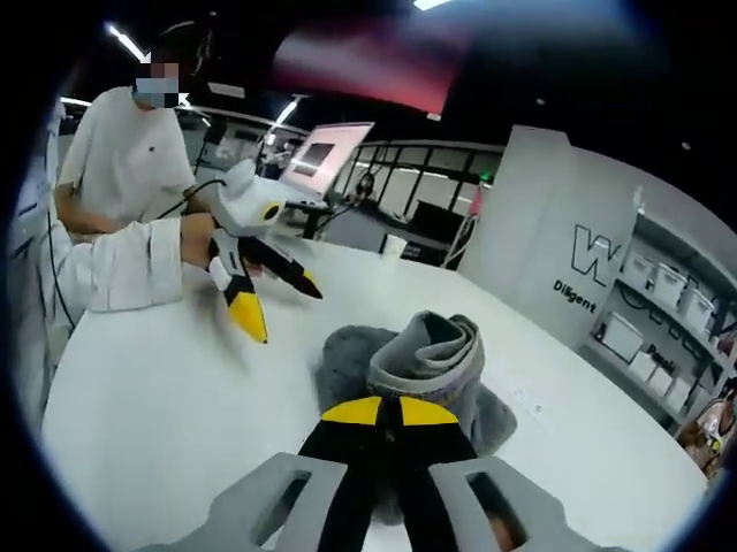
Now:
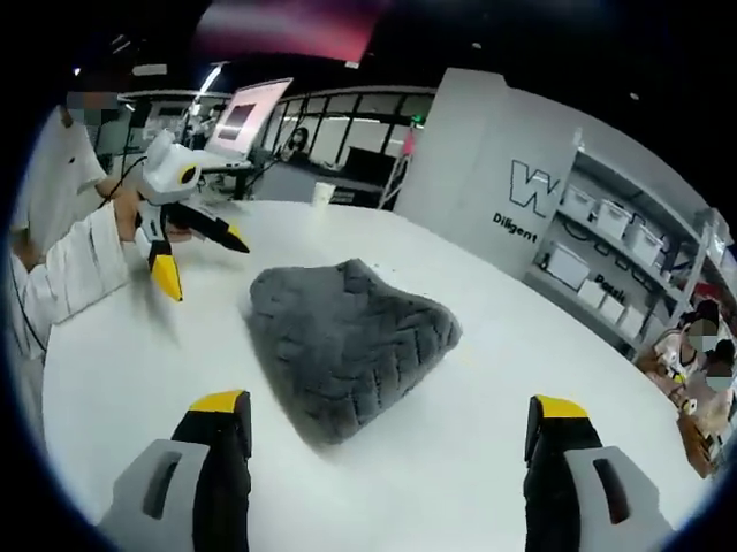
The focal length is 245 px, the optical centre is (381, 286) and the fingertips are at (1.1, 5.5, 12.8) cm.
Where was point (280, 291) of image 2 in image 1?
[364, 353]
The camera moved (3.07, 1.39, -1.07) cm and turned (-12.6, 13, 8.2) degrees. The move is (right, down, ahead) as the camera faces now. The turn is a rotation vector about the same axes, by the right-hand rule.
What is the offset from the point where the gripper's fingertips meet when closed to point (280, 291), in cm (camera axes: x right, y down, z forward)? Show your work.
Same point in image 1: (364, 353)
Lens distortion: too large to triangulate
Estimated depth ≈ 22.8 cm
Right of the camera ≈ -10.1 cm
Down from the camera ≈ 0.5 cm
Offset = (right, down, depth) - fingertips = (-10.1, 0.5, 22.8) - (1.1, 5.5, 12.8) = (-11.2, -5.0, 10.0) cm
If I closed now, would that point be between the fingertips? no
